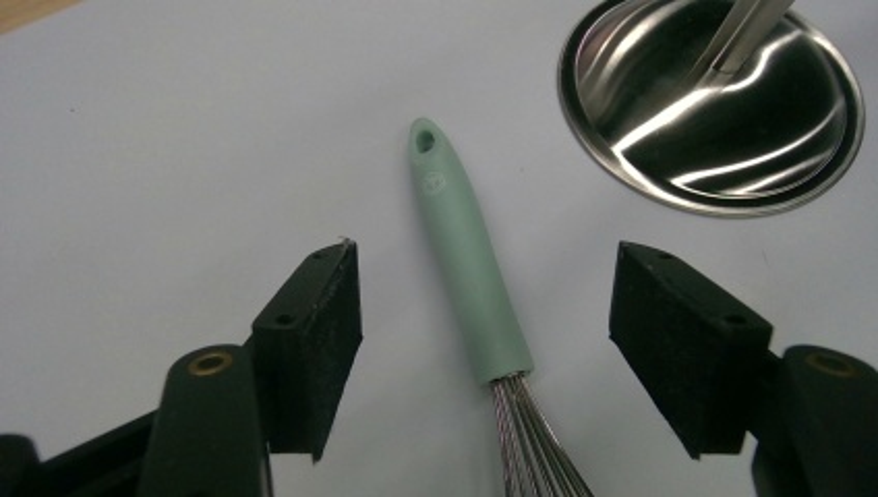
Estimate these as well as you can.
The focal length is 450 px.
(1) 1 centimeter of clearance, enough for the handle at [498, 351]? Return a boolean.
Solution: False
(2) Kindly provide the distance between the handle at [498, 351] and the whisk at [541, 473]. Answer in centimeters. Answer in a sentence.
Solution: It comes to 4.3 centimeters.
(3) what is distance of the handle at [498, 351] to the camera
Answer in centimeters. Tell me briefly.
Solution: Looks like 16.1 centimeters.
